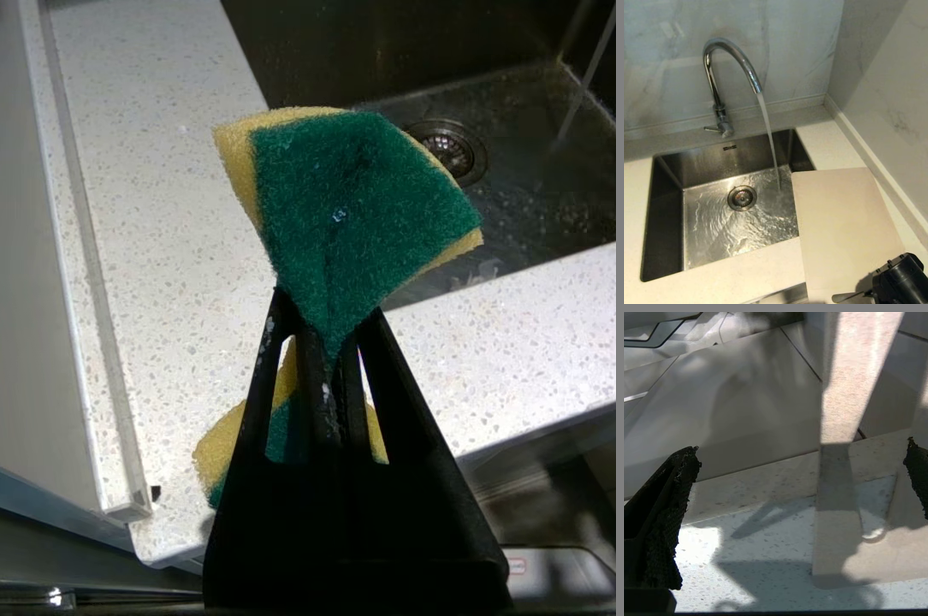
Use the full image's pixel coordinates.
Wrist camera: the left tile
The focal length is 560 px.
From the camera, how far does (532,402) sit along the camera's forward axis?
0.330m

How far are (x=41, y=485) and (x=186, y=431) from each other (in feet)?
0.390

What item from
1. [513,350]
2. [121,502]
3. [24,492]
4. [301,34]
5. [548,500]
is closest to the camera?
[24,492]

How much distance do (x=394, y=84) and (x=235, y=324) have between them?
54.9 cm

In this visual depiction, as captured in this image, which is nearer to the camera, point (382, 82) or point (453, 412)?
point (453, 412)

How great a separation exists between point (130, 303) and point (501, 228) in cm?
49.9

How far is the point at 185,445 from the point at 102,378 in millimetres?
58

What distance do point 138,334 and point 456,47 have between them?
2.026 ft

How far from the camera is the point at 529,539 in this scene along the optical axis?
1079 millimetres

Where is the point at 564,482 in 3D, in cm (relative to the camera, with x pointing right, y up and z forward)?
(51.3, -35.2, 114.5)

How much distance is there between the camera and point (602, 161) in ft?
2.447

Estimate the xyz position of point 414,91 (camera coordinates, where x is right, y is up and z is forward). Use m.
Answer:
(0.145, 0.297, 0.780)

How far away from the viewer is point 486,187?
0.715m

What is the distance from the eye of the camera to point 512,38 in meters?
0.755

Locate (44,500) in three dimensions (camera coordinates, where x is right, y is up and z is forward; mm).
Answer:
(-97, -70, 196)

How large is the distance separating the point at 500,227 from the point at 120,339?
512 millimetres

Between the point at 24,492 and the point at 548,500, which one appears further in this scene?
the point at 548,500

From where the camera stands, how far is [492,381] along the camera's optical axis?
0.334 m

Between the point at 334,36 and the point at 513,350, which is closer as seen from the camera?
the point at 513,350

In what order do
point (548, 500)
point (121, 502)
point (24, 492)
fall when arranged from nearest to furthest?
point (24, 492) < point (121, 502) < point (548, 500)

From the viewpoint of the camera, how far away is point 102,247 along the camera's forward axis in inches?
13.70

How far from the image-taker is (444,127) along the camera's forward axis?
0.756 m

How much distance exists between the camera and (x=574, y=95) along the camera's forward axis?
800 mm
